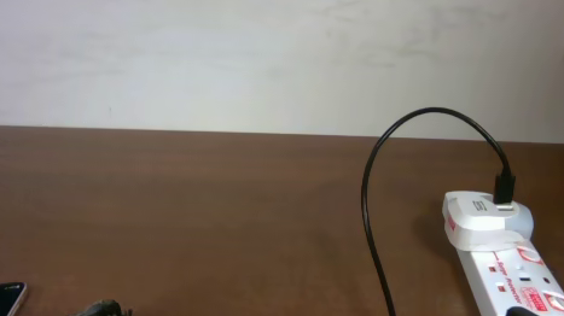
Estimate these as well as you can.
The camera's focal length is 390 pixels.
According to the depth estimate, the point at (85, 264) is 14.4 inches from the camera.
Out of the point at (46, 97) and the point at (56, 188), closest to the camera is the point at (56, 188).
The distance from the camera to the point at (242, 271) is 13.7 inches.
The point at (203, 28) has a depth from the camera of 22.6 inches.
